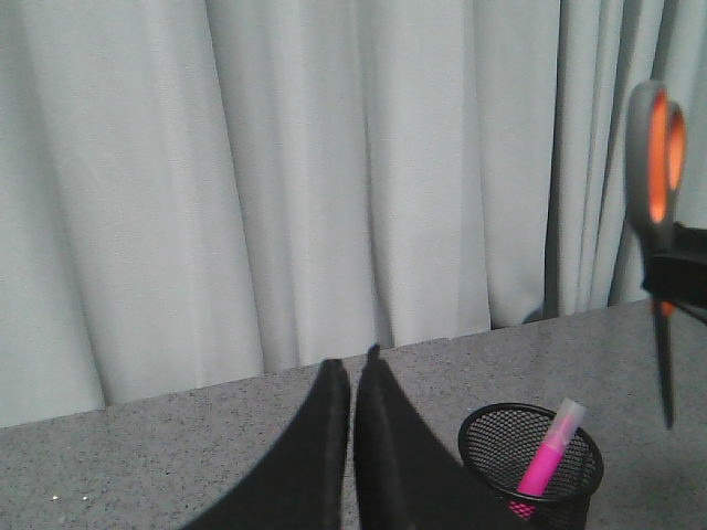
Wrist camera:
Estimate, in the real 3D scene, the distance from the surface at (278,210) to the surface at (667,176). (in millimetres) No need to be exact. -> 369 mm
Estimate, in the real 3D scene, the distance from the surface at (576,458) to the surface at (547,125). (in millimetres) No need to be exact. -> 400 mm
I want to know how far the surface at (63,449) is from the surface at (255,445). (in millimetres) No need to be exact. -> 171 mm
Give me the depth of the surface at (63,449). (in millimetres) No need to be exact. -> 491 mm
what is distance of the surface at (278,210) to the camera
(in millimetres) No need to be exact. -> 556 mm
What's the camera's distance to the surface at (576,458), in millimetres? No need to be exact. -> 355 mm
Is the surface at (547,125) at a shallower depth than the surface at (173,215)? -> nope
